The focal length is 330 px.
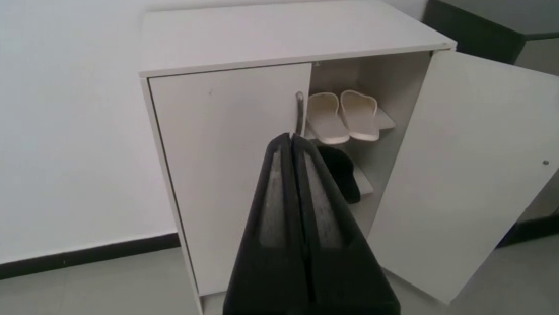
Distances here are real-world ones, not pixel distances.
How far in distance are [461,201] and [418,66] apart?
284 millimetres

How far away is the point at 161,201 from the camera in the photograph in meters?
0.943

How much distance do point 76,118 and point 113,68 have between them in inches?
6.00

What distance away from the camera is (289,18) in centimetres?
60.7

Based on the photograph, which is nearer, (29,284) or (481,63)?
(481,63)

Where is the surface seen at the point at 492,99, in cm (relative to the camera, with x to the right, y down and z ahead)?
(34.7, -9.5, 55.6)

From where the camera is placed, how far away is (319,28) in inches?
22.51

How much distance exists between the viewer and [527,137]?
0.558 meters

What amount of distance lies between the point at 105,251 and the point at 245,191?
64.5cm

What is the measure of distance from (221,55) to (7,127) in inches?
22.14

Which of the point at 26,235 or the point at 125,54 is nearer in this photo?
the point at 125,54

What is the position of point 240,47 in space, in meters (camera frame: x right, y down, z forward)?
(-0.058, -0.164, 0.493)

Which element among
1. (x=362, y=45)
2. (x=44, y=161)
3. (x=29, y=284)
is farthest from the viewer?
(x=29, y=284)

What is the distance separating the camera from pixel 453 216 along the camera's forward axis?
0.708 metres

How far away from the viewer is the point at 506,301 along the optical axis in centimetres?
121.3

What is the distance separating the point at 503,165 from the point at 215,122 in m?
0.507

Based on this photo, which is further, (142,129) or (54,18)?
(142,129)

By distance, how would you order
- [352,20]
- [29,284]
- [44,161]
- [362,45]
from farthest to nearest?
[29,284], [44,161], [352,20], [362,45]

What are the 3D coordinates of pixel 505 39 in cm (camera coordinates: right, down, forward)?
(41.0, -21.5, 62.0)

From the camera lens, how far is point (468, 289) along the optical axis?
1.199 meters

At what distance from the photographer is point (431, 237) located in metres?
0.767

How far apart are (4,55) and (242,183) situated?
51.8 centimetres

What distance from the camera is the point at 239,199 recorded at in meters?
0.632
